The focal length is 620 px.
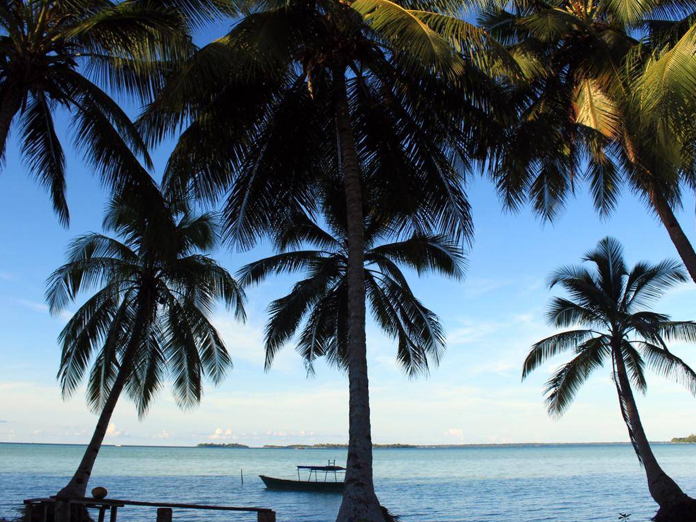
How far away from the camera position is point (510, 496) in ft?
133

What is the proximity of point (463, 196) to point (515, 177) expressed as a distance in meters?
1.09

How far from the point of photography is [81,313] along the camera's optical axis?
16.9 meters

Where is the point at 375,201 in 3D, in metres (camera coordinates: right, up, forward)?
(0.58, 1.28, 13.36)

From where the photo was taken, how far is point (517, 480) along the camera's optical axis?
193 ft

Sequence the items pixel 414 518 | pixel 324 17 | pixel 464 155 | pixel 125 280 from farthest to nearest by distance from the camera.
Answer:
pixel 414 518, pixel 125 280, pixel 464 155, pixel 324 17

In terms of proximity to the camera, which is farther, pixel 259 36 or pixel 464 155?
pixel 464 155

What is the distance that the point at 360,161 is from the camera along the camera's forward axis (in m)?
12.9

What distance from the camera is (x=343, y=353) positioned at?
18.8 metres

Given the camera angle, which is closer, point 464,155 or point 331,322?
point 464,155

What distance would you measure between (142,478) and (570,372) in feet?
178

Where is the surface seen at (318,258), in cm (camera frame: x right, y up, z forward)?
(-93, 8, 1919)

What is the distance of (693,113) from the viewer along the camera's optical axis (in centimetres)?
759

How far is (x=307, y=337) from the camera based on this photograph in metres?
19.2

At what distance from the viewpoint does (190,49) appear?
11125mm

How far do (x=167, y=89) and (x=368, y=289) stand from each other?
32.2 ft

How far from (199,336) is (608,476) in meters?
54.8

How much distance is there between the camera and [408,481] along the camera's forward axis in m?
59.4

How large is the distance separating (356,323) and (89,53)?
22.2ft

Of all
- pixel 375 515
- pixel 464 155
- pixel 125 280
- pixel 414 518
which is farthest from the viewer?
pixel 414 518

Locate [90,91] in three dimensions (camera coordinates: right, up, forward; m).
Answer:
(-4.58, 3.02, 10.95)

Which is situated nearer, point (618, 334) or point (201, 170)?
point (201, 170)

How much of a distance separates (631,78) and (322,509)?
2853 centimetres
